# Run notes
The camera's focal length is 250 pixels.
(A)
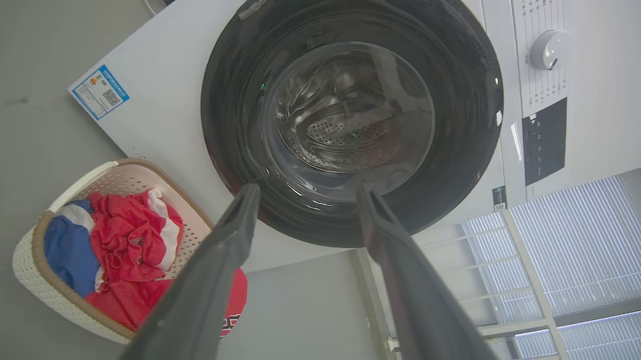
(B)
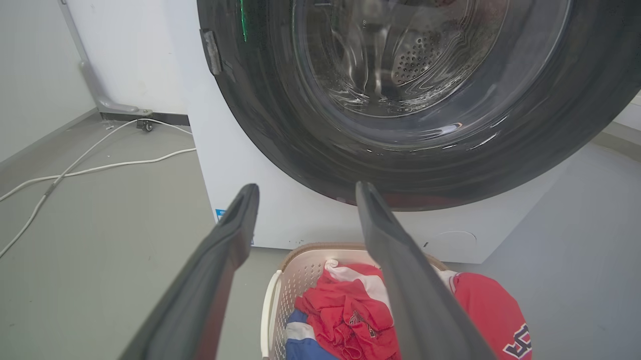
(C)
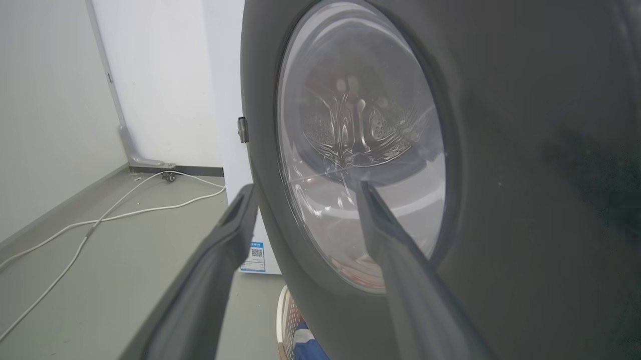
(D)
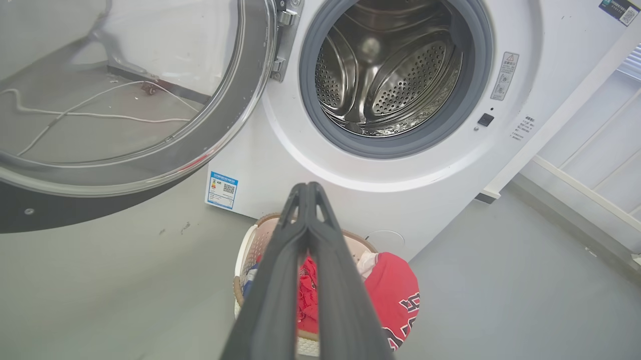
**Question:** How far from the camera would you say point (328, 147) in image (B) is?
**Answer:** 34.7 cm

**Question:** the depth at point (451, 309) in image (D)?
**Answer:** 69.9 cm

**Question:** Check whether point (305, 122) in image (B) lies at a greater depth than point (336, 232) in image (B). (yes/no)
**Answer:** no

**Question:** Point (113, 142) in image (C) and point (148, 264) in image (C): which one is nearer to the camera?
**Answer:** point (148, 264) in image (C)

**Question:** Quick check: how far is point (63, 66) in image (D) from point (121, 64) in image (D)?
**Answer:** 4.6 cm

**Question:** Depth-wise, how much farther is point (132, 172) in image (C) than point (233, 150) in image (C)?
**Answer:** 69.0 cm

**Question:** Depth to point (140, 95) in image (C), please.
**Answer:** 104.0 cm

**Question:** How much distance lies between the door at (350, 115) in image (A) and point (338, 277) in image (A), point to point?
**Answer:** 121.9 cm

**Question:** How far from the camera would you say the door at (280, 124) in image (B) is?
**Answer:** 32.1 cm

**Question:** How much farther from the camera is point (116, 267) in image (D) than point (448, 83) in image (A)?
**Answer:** 13.2 cm

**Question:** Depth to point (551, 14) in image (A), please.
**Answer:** 33.7 cm

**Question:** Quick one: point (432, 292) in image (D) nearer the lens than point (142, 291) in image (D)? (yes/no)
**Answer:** no

